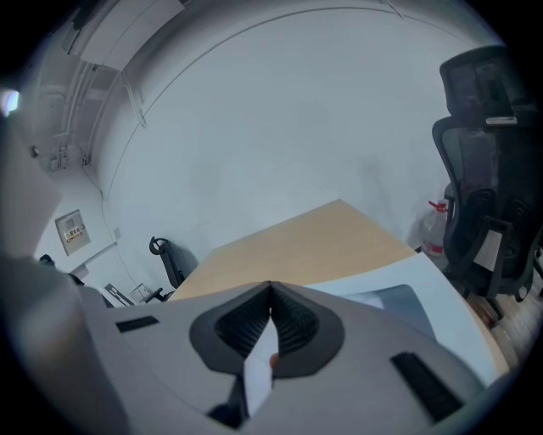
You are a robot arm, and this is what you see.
The surface at [290, 248] and the surface at [328, 180] sit about 46.8 cm from each other.
From where the picture was taken, the surface at [278, 230] is about 72.3 cm away.
Measured from the camera, the surface at [328, 180] is 69.8 cm away.
